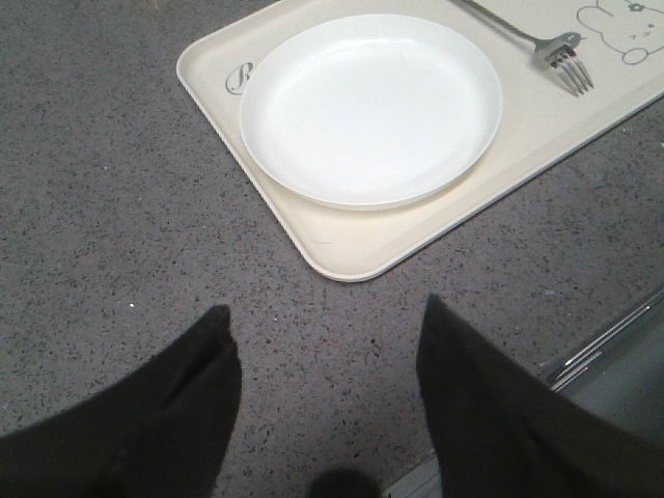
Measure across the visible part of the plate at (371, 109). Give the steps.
Actual size ≈ 18.3 cm
Edges: (240, 112), (501, 112)
Size in pixels = 501 - 240 = 261 px
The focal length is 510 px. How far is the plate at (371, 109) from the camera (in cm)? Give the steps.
Distance = focal length · actual size / size in pixels = 510 · 18.3 / 261 = 35.8 cm
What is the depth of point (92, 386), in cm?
29.1
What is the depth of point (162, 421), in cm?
7.4
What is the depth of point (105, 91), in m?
0.428
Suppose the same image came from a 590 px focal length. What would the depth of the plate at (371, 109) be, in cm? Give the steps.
Distance = focal length · actual size / size in pixels = 590 · 18.3 / 261 = 41.4 cm
